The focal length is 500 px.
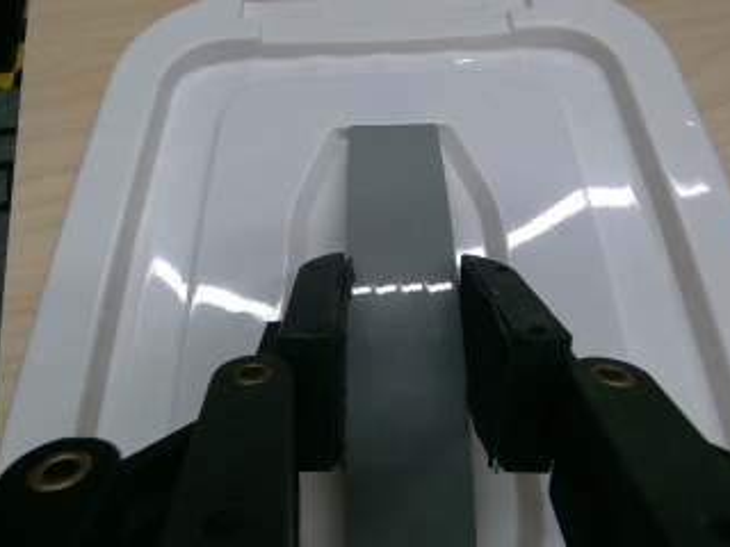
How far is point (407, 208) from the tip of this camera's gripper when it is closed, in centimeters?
2.3

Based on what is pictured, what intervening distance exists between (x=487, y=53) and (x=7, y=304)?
0.179m

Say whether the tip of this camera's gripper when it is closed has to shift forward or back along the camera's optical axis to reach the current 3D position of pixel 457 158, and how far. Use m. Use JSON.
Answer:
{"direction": "forward", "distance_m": 0.046}

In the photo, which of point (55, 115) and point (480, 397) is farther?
point (55, 115)

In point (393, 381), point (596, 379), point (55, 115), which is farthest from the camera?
point (55, 115)

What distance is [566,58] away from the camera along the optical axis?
0.579ft

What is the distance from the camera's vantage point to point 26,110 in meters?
0.180

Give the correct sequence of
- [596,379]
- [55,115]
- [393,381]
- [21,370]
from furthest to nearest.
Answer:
[55,115] → [21,370] → [393,381] → [596,379]

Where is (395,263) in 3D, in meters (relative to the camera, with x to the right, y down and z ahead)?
(0.006, -0.002, 0.105)

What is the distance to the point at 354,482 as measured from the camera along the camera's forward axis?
8.5cm

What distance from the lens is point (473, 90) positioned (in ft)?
0.561

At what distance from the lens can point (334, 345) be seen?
7.4cm

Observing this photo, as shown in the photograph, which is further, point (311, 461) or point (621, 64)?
point (621, 64)

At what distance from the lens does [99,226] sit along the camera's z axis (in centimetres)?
14.6

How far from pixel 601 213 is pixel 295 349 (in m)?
0.116

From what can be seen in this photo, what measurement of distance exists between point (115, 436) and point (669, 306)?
0.152 meters

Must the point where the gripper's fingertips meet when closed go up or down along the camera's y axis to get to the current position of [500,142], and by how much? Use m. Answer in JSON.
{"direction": "up", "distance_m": 0.050}

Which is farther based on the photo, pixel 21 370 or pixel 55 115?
pixel 55 115

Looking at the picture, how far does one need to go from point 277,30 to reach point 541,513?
0.170 meters

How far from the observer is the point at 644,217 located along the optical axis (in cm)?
14.9

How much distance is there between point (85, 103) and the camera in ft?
0.590

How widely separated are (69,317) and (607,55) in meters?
0.189

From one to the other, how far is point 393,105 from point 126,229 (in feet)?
0.308

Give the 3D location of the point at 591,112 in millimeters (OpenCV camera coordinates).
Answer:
(76, -54, 166)

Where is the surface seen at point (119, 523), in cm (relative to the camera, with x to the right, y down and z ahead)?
(-2.9, 2.9, 5.7)

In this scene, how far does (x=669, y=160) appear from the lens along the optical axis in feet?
0.488

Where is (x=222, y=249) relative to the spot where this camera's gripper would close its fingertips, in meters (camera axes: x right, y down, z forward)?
(-0.047, -0.014, 0.017)
